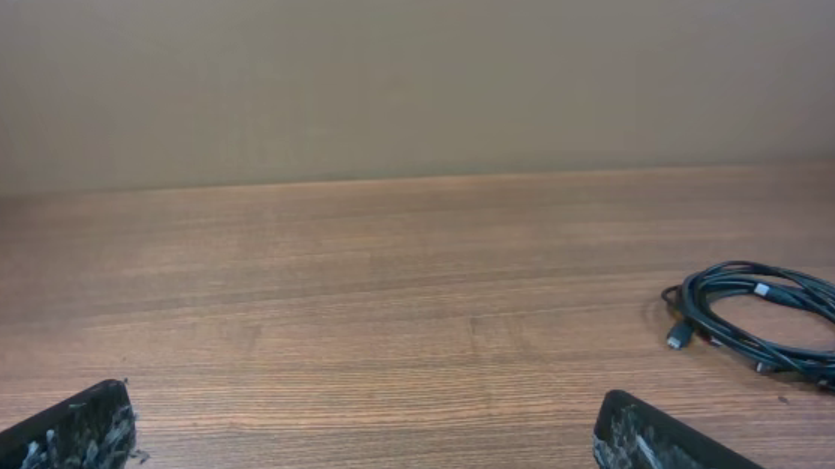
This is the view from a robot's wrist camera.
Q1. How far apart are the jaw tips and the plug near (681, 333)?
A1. 34.1 cm

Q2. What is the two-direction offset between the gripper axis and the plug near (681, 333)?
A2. 22.5 cm to the right, 14.3 cm down

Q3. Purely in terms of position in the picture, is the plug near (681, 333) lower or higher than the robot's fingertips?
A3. higher

